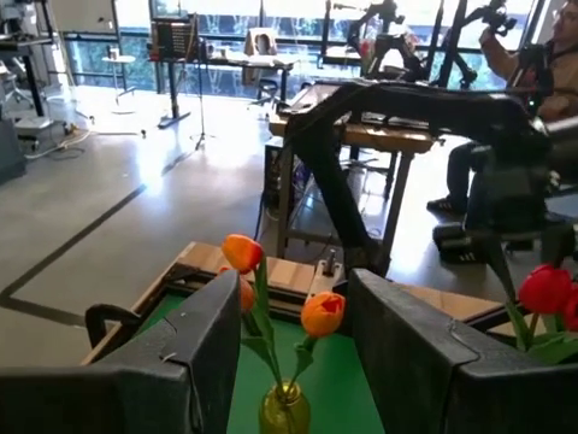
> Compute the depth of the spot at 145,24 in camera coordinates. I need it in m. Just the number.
4.29
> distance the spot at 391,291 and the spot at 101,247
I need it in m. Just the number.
2.57
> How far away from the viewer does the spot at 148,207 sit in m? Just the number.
2.86
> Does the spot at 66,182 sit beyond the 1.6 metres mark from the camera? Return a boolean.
true
